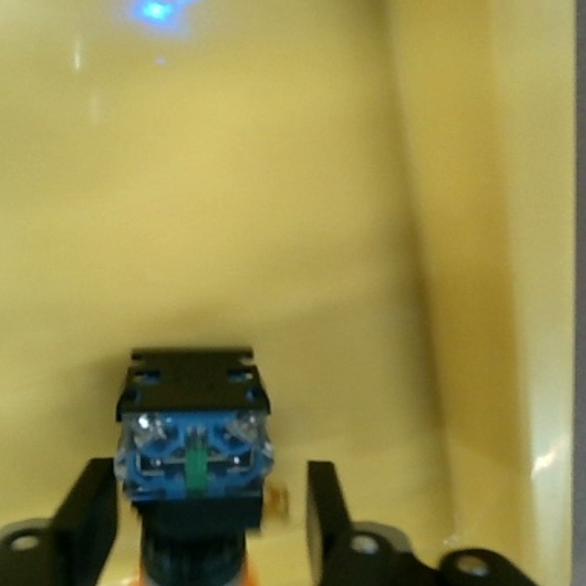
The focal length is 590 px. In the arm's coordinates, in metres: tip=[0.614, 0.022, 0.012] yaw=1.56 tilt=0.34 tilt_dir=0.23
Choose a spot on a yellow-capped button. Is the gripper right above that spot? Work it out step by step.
Yellow-capped button: pixel (195, 442)
Spot straight below the gripper: (215, 491)
Offset right in the picture ≈ -0.004 m
Offset up in the picture ≈ 0.030 m
Picture right, in the arm's axes = (cos(yaw), sin(yaw)) = (cos(1.56), sin(1.56)) = (0.011, 1.000)
Picture up, in the arm's axes = (-sin(yaw), cos(yaw)) = (-1.000, 0.011)
Move = offset right · picture right + offset up · picture up = -0.004 · (0.011, 1.000) + 0.030 · (-1.000, 0.011) = (-0.030, -0.004) m
Goal = tip + move = (0.614, 0.022) + (-0.030, -0.004) = (0.584, 0.018) m
Length of the move = √((-0.030)² + (-0.004)²) = 0.030 m
Lined up (within 0.02 m)? 0.030 ≥ 0.02, so no
